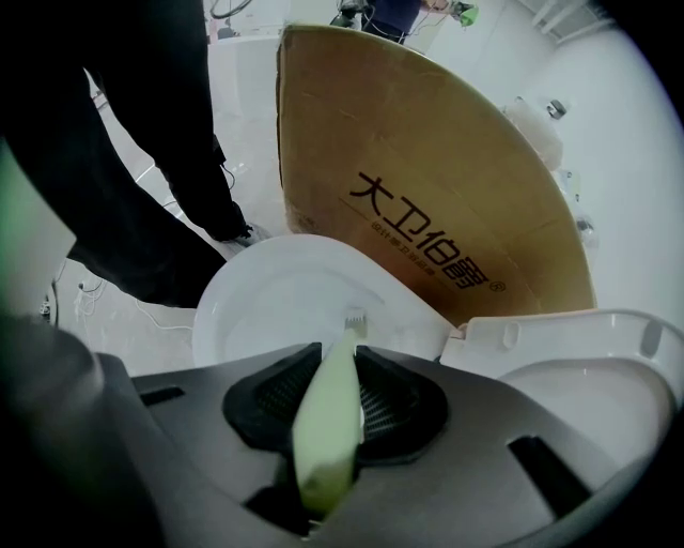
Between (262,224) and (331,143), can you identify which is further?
(262,224)

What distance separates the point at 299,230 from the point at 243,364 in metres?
0.55

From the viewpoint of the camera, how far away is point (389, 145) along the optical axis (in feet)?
0.66

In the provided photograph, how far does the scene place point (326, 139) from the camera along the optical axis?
0.25m

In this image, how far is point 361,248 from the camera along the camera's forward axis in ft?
1.44

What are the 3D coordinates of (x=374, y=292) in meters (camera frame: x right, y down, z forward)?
(0.060, 0.044, 0.294)

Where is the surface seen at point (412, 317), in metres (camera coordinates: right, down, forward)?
(0.129, 0.089, 0.278)

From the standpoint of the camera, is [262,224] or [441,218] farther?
[262,224]

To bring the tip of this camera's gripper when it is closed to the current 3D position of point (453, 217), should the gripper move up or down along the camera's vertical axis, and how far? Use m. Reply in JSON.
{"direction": "up", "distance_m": 0.138}

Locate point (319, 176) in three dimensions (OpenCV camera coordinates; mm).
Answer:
(-51, -205, 325)

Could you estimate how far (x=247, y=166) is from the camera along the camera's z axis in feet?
2.33

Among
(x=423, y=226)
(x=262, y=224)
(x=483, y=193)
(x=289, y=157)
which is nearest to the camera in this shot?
(x=483, y=193)

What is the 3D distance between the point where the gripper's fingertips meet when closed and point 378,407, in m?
0.05

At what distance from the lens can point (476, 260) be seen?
256 mm

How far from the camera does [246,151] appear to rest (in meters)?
0.73

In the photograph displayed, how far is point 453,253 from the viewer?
10.93 inches

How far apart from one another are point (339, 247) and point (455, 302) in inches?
13.29

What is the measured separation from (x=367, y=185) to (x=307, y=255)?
171 mm

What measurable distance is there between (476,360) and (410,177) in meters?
0.30

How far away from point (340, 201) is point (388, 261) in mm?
193

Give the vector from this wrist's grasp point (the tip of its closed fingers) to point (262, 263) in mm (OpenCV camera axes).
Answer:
(-123, -62, 142)

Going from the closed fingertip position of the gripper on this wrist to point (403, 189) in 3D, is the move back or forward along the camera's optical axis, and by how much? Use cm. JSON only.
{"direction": "forward", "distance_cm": 14.2}

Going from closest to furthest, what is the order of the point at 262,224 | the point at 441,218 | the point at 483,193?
1. the point at 483,193
2. the point at 441,218
3. the point at 262,224

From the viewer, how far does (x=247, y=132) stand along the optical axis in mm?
764

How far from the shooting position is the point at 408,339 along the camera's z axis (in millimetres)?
274

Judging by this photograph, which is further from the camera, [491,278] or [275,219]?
[275,219]

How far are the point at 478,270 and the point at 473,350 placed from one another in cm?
15.7
